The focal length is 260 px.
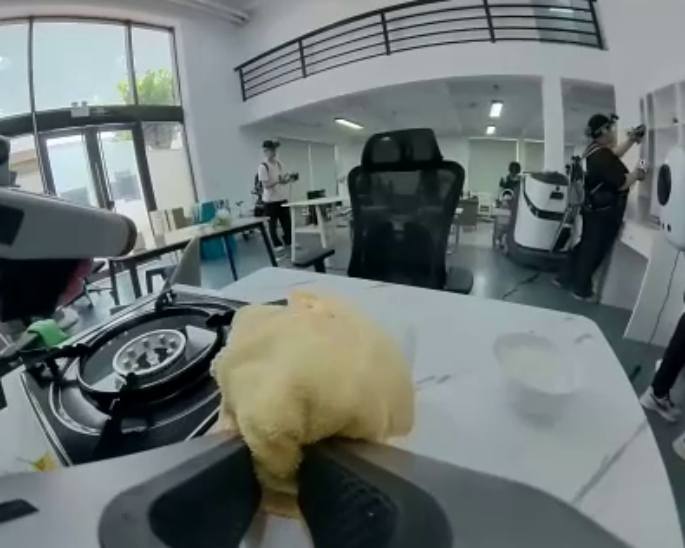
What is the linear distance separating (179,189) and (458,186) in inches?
188.99

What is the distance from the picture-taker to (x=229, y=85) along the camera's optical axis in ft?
14.564

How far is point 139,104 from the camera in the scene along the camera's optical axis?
3.193 metres

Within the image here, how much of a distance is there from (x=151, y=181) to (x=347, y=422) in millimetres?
5088

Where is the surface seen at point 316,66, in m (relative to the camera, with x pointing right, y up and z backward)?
(-0.290, 3.650, -4.058)

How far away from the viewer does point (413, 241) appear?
118.8 centimetres

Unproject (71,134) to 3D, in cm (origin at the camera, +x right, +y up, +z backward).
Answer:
(-380.2, 226.4, -239.8)

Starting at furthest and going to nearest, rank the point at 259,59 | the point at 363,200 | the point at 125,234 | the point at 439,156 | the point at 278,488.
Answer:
the point at 259,59
the point at 363,200
the point at 439,156
the point at 125,234
the point at 278,488

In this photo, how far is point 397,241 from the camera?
1.217 metres

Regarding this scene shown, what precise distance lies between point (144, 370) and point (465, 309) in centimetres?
44.5

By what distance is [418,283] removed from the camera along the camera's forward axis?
1.211 meters

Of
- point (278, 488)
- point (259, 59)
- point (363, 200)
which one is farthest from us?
point (259, 59)

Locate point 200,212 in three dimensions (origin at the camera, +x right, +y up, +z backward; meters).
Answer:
(-2.083, 0.974, -3.527)

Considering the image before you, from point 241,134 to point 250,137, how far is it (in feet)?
0.769

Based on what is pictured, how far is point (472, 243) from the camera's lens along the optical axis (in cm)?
403.0

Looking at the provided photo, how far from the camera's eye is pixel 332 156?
224.41 inches

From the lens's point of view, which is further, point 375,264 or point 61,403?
point 375,264

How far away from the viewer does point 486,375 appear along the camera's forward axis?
28.3cm

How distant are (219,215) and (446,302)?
156.5 cm

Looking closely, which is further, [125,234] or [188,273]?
[188,273]

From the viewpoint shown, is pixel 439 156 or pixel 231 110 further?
pixel 231 110

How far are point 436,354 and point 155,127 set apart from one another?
5.370 m

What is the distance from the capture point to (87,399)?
0.425 feet
